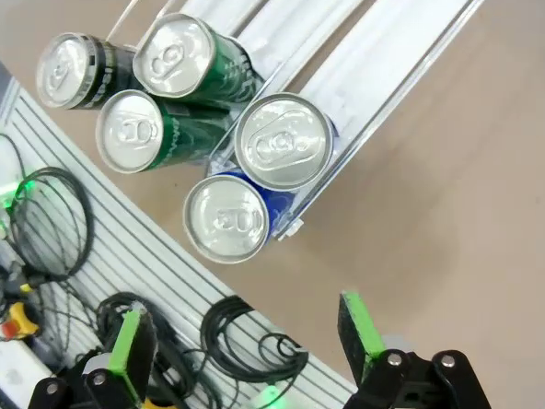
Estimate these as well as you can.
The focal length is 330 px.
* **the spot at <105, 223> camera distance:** 54.4 cm
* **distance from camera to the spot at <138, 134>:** 18.6 cm
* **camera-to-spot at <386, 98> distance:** 27.7 cm
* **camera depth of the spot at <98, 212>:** 54.2 cm
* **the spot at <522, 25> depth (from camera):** 23.4 cm
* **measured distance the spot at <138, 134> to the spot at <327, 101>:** 17.1 cm
